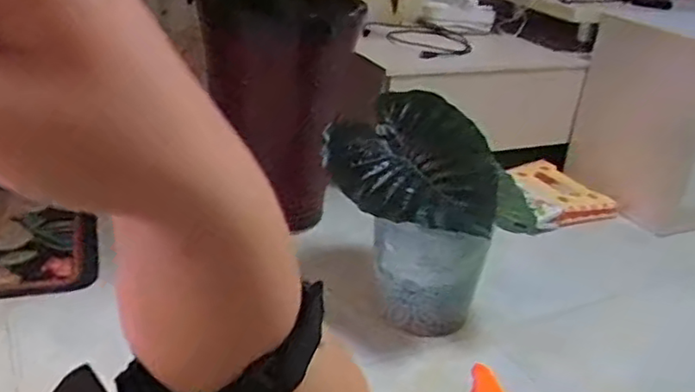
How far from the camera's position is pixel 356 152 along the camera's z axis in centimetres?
128.8

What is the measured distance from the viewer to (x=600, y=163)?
1.807 meters

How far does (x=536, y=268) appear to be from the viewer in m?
1.399

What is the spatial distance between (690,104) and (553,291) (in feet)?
2.035

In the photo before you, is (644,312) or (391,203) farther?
(644,312)

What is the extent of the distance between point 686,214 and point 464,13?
85.7cm

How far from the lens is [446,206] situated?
1.175 m

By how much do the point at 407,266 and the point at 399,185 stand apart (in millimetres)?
145

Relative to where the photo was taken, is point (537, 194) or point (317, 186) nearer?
point (317, 186)

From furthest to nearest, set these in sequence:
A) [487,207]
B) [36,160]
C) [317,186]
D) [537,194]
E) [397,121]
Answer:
[537,194]
[317,186]
[397,121]
[487,207]
[36,160]

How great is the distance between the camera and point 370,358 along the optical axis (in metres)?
1.201

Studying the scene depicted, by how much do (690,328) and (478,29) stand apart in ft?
3.550

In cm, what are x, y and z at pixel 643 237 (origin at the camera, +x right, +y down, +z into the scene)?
(72.4, 10.0, 167.8)

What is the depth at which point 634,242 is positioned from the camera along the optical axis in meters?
1.609

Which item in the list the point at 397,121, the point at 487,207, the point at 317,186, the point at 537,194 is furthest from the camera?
the point at 537,194

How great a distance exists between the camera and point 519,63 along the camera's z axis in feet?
5.839

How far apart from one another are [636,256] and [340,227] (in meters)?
0.668

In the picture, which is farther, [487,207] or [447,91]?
[447,91]

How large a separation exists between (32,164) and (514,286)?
4.193 feet

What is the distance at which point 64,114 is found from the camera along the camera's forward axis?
163 mm

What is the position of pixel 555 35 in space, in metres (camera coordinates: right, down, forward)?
(0.570, -0.437, 1.877)

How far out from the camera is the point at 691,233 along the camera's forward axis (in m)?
1.727

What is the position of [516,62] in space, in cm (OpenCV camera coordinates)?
(44.0, -34.6, 178.1)
